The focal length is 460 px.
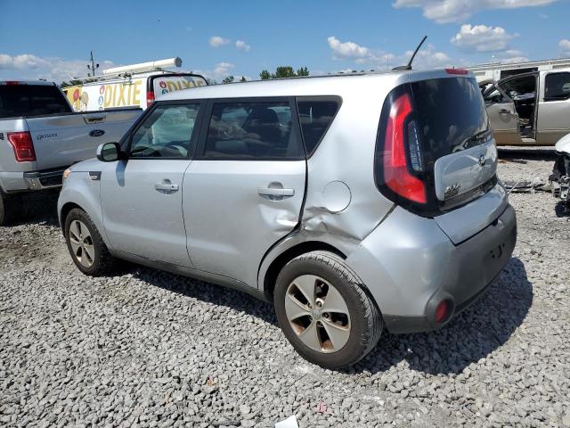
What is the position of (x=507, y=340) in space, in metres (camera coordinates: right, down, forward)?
(1.51, 0.85, 3.15)

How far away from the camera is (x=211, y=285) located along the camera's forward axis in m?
4.28

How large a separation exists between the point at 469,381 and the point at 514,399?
0.25 m

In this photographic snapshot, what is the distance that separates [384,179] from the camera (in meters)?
2.50

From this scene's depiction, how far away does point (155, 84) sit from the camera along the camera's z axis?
9.57 meters

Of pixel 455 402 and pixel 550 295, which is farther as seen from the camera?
pixel 550 295

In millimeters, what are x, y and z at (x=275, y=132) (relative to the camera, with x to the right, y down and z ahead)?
(-61, -527, 3006)

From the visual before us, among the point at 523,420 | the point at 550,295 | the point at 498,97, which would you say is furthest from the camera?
the point at 498,97

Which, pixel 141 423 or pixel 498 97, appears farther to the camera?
pixel 498 97

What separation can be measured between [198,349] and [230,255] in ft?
2.30

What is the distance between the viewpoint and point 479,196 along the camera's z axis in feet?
9.67

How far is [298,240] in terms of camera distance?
9.27 feet

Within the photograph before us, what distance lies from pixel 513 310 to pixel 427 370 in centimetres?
108

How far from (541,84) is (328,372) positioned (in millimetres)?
8870

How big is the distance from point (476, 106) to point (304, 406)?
219cm

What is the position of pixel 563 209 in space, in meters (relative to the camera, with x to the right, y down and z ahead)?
(3.56, -0.06, 5.94)

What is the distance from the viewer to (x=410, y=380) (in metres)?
2.80

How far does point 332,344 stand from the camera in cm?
284

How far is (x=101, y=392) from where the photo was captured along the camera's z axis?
2.84m

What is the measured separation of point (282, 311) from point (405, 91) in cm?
154

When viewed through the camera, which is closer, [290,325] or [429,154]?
[429,154]

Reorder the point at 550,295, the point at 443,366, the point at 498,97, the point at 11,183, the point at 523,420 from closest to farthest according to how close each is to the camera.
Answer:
the point at 523,420, the point at 443,366, the point at 550,295, the point at 11,183, the point at 498,97

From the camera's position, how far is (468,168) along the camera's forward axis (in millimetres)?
2805
